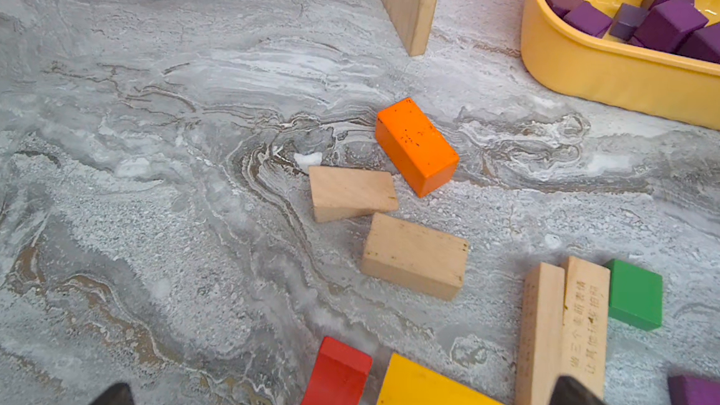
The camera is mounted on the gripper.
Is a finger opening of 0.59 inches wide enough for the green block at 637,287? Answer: Nope.
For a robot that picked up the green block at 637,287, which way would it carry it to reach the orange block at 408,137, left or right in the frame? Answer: Left.
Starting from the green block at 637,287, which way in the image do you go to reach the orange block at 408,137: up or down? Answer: Up.
